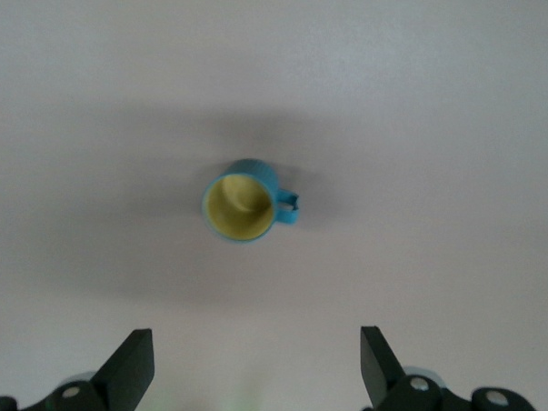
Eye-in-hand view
The picture puts the cup near (243,201) at a depth of forty-eight centimetres.
Measured from the camera, the closer of pixel (39,408) and pixel (376,85) is pixel (39,408).
Between the cup near (243,201) and pixel (254,322), the distance is twenty centimetres.
